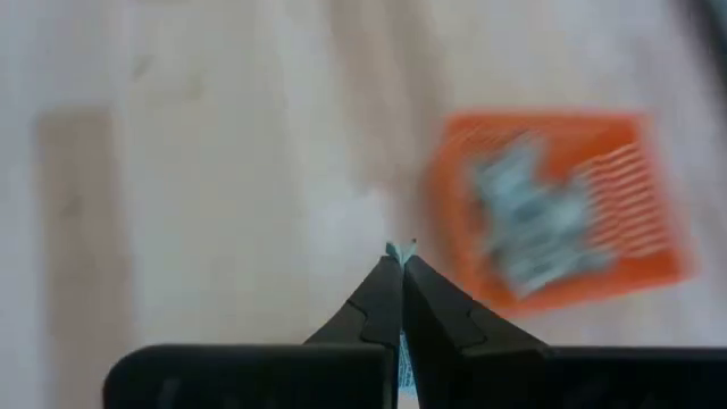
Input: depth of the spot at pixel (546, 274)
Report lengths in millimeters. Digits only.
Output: 221
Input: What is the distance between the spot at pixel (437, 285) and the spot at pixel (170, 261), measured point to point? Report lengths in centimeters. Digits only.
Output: 16.9
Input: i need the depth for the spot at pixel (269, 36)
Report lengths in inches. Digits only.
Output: 9.7
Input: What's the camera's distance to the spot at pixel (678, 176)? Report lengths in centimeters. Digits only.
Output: 32.4
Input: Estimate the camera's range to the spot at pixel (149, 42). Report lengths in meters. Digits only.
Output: 0.224
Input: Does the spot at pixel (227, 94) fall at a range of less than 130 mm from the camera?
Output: no
